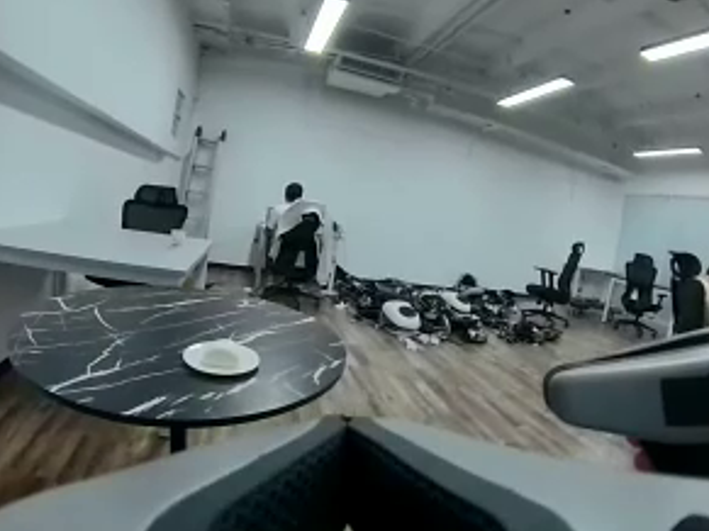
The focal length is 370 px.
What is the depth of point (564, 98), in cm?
530.9
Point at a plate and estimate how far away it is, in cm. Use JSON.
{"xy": [220, 359], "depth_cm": 70.7}
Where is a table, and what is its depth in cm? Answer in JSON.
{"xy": [115, 354], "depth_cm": 63.5}
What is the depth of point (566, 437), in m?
1.77
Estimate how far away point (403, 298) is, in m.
4.13
